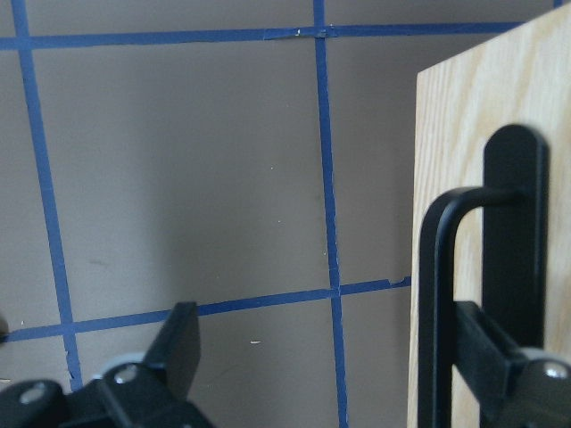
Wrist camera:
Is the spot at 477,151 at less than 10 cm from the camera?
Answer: nope
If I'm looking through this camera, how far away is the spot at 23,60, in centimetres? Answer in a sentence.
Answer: The distance between the lens and the spot at 23,60 is 32.6 cm.
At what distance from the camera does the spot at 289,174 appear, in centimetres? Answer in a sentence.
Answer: The distance between the lens and the spot at 289,174 is 37.1 cm.
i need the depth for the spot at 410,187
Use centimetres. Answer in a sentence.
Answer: The distance between the lens and the spot at 410,187 is 39.2 cm.
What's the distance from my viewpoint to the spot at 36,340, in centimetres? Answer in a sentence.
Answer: The camera is separated from the spot at 36,340 by 35.3 cm.
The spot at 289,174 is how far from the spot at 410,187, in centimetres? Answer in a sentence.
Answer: The direct distance between the spot at 410,187 and the spot at 289,174 works out to 11.6 cm.
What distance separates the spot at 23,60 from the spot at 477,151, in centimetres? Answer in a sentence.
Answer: Taking depth into account, the spot at 23,60 and the spot at 477,151 are 33.8 cm apart.
